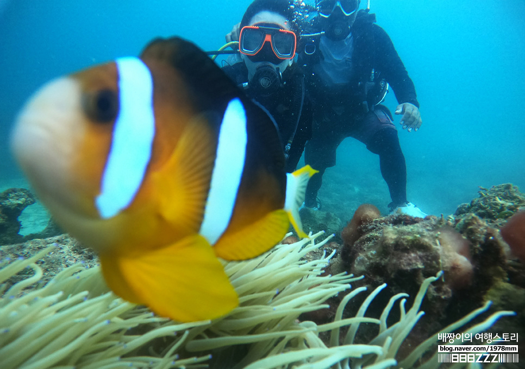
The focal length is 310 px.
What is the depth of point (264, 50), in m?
0.89
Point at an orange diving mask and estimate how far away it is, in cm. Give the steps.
Pixel: (268, 35)
Edge pixels: (239, 37), (296, 44)
Size in pixels = sqrt((296 - 239)^2 + (44 - 37)^2) = 57 px
Actual size: about 16.5 cm
Distance = focal length * actual size / size in pixels = 310 * 16.5 / 57 = 89.7 cm
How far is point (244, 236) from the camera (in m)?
0.24
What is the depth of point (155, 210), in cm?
19.9
